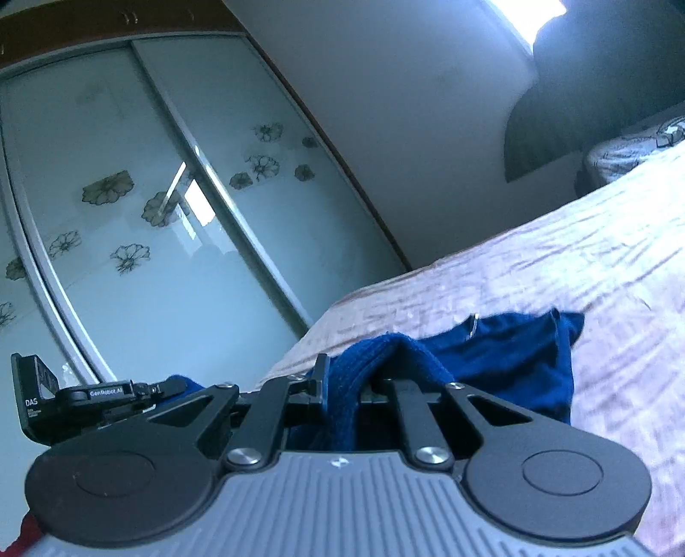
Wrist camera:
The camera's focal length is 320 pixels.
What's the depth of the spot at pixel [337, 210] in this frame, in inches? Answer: 61.4in from the camera.
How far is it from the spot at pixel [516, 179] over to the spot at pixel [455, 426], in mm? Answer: They're about 1503mm apart.
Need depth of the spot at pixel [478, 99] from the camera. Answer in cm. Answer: I'd say 116.9cm.
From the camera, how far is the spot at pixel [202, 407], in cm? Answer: It's roughly 7.8cm from the lens.
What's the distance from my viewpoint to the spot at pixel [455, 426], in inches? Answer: The spot at pixel [455, 426] sits about 2.8in away.
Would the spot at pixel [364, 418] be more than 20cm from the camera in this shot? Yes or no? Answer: No
